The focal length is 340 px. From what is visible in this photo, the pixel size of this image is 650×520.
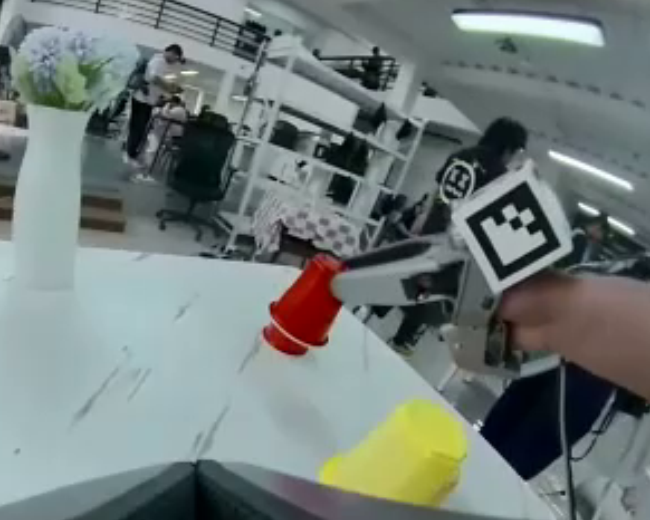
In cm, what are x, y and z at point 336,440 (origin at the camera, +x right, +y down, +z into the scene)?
(2.3, 20.0, 35.8)

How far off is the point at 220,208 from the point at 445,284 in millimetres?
3636

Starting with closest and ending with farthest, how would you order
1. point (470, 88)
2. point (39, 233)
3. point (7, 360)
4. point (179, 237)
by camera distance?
point (7, 360)
point (39, 233)
point (179, 237)
point (470, 88)

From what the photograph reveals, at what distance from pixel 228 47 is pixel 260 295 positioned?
8.41 metres

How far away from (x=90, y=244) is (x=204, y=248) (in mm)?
1031

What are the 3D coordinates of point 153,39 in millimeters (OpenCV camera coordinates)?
(-3276, -4988, 6102)

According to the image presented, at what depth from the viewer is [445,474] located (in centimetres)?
17.2

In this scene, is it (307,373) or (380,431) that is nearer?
(380,431)

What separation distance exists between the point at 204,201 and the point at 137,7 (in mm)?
5982

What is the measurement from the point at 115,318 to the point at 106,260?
0.570 ft

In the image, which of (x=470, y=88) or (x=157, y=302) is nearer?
(x=157, y=302)

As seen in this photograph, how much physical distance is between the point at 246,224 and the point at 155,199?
1.08 m

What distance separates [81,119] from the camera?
12.56 inches

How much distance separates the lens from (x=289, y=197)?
109.33 inches

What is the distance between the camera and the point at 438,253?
0.971ft

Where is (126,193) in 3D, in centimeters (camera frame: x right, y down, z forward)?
(-191.6, -73.6, 294.9)

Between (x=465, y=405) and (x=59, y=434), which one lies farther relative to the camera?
(x=465, y=405)

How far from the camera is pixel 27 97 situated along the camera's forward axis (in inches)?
10.10

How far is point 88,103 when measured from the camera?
1.042ft

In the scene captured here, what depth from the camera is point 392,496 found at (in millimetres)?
177

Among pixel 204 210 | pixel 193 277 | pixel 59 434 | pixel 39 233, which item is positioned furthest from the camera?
pixel 204 210

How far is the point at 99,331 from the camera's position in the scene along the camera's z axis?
1.074 ft

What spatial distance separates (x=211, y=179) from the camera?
3264mm
